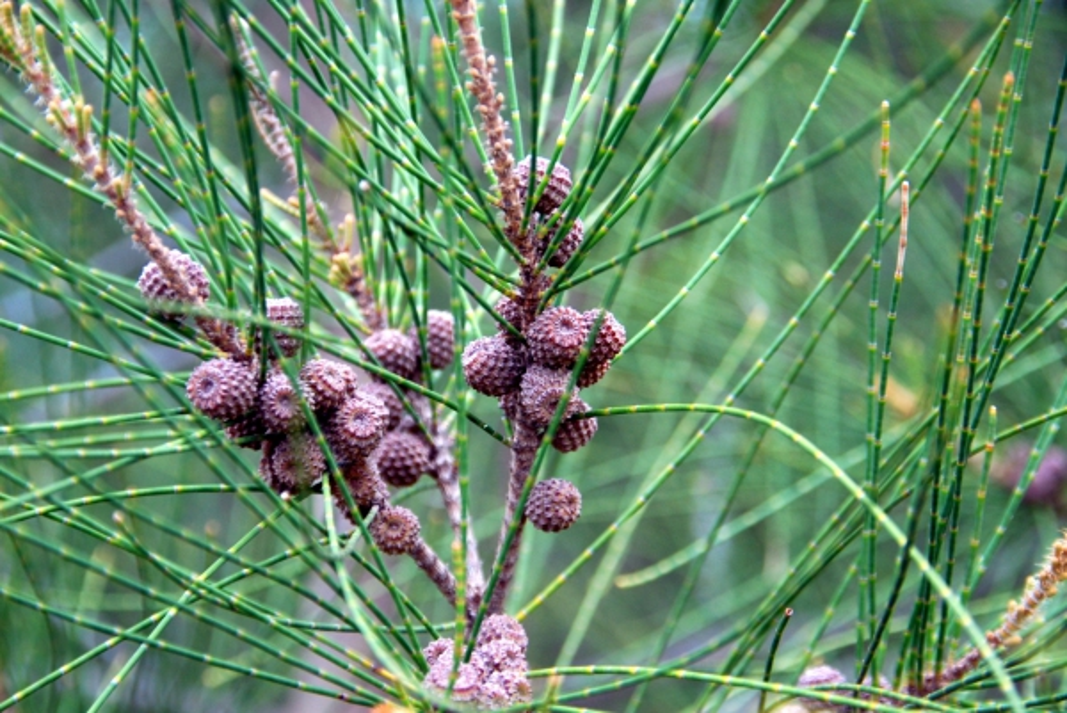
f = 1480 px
**Question:** Looking at the cluster of pine cone at (322, 397), how wide is it in cm? No need to be exact. Return JSON.
**Answer:** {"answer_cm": 3}

**Question:** how long the spiky cone cluster at (401, 422) is in cm? No need to be exact. Return JSON.
**Answer:** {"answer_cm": 3}

**Question:** How long is the cluster of pine cone at (322, 397) please in cm? No need to be exact. Return JSON.
**Answer:** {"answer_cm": 5}

**Question:** the brown cone at (223, 388) or the spiky cone cluster at (401, 422) nearer to camera
Return JSON.
**Answer:** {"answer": "brown cone"}

